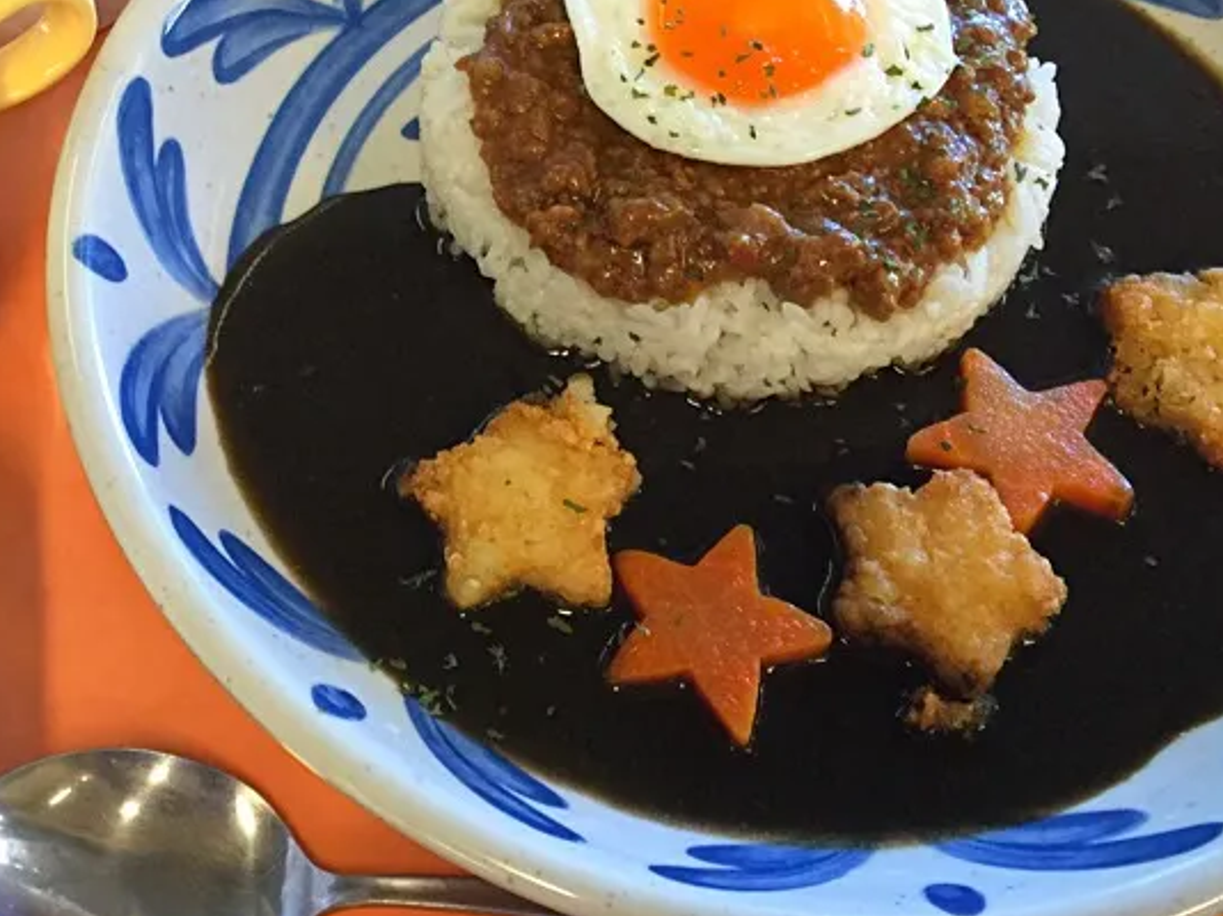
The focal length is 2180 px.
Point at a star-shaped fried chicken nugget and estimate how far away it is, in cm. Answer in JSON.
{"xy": [940, 580], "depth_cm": 38.2}
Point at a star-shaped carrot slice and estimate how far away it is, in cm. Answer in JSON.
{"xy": [711, 628], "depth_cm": 38.3}
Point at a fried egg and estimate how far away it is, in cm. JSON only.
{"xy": [752, 21], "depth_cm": 43.2}
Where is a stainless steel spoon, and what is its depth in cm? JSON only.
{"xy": [177, 878], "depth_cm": 35.6}
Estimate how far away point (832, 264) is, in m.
0.41
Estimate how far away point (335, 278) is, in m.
0.44
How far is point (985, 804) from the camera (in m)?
0.36
